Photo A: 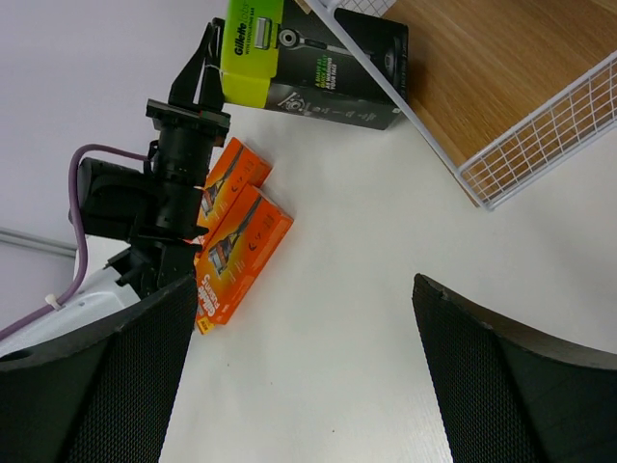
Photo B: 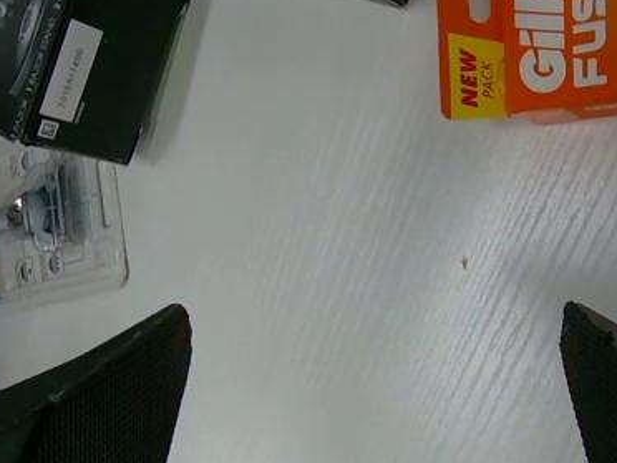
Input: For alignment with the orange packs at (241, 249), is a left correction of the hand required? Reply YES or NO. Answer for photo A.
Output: YES.
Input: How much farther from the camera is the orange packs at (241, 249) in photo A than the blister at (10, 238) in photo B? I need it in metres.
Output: 0.125 meters.
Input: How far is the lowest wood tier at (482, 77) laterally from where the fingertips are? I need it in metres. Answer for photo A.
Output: Right 0.172 meters.
